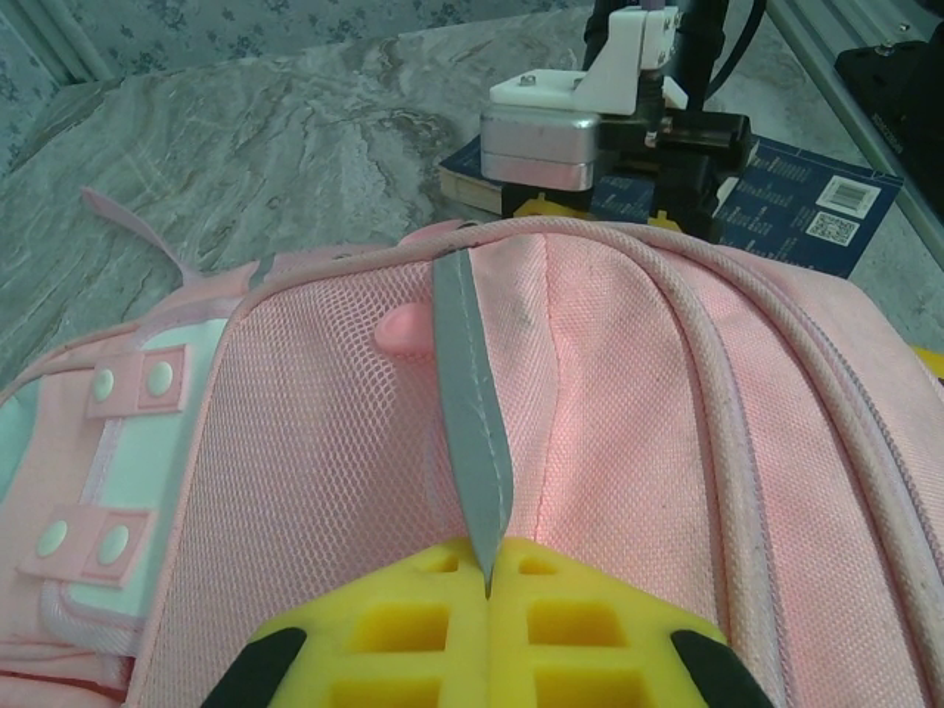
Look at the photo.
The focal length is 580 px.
Any idea how wide the grey strip is? Tell me briefly. Answer: The grey strip measures 1.0 cm across.
Say the depth of the grey strip. Tell me briefly. Answer: The camera depth at the grey strip is 10.9 cm.
